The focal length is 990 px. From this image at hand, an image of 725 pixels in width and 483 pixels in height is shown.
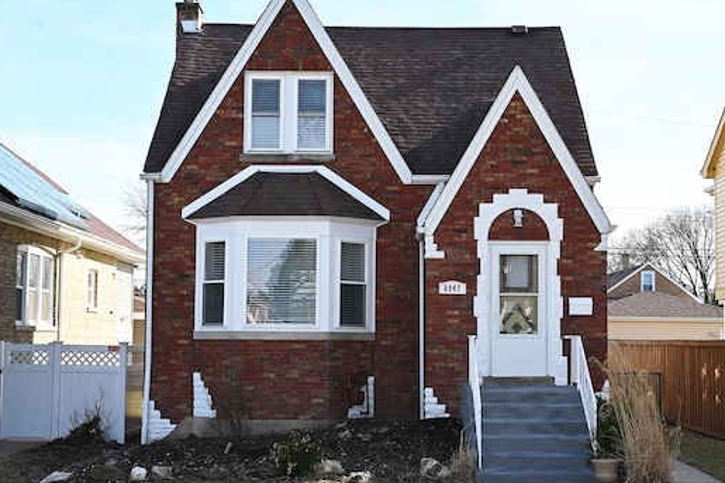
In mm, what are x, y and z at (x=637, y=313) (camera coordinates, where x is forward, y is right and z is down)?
(42053, 11709, 3061)

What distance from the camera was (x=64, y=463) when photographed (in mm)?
14318

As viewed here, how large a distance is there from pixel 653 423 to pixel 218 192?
8364 mm

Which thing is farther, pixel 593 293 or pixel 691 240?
pixel 691 240

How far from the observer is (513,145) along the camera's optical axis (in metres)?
15.9

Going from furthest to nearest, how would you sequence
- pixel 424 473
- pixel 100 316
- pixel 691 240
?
pixel 691 240
pixel 100 316
pixel 424 473

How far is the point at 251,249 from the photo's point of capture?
16.3 m

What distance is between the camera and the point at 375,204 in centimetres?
1704

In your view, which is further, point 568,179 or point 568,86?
point 568,86

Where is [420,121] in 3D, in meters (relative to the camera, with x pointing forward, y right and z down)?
(18.33, 1.07, -2.21)

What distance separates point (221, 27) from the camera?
1971 centimetres

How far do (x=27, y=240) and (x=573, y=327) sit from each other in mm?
10564

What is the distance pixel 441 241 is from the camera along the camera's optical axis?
51.7ft

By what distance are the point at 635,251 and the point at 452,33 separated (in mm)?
58949

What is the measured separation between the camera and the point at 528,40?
20164 millimetres

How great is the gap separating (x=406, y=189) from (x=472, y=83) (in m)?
3.04

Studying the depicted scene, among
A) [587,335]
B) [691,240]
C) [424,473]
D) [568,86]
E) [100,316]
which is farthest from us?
[691,240]

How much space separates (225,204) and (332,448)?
181 inches

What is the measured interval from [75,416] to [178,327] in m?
2.36

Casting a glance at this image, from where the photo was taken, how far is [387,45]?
1976 centimetres

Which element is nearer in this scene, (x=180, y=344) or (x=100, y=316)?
(x=180, y=344)

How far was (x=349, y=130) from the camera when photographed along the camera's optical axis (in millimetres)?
17295

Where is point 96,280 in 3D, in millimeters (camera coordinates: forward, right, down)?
(24029, -6393, 949)
